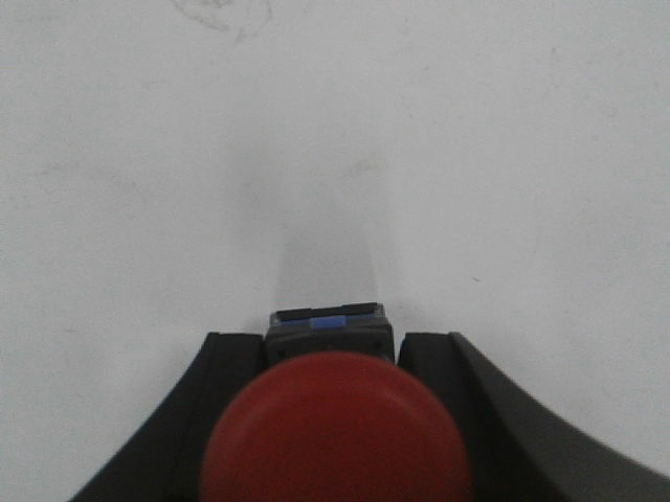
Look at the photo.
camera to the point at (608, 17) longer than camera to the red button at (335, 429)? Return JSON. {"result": true}
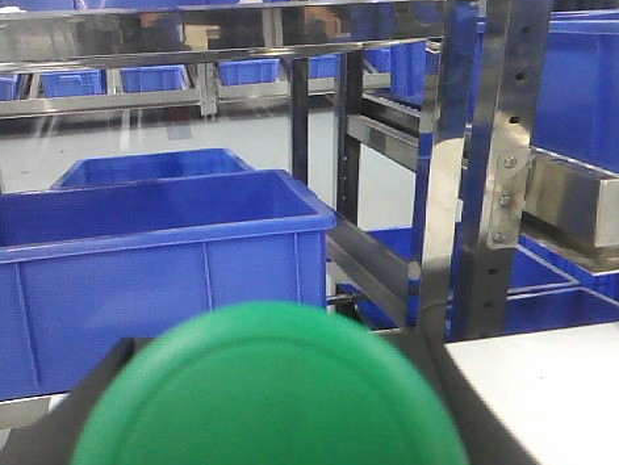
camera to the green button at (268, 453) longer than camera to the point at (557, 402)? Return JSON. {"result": false}
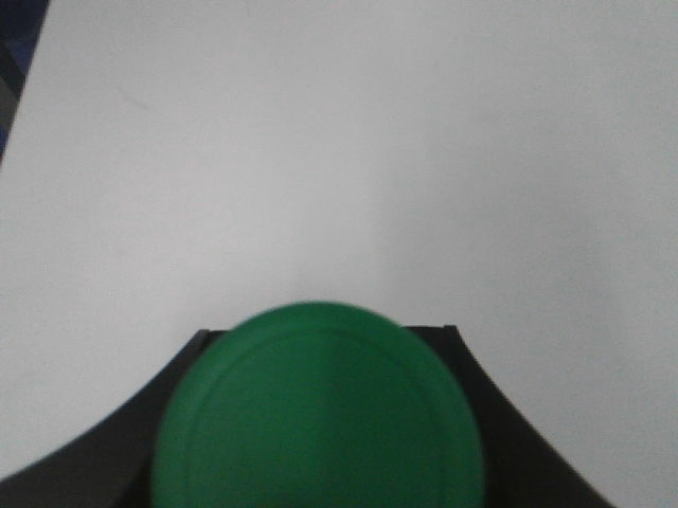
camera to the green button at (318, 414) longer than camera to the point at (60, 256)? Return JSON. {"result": false}
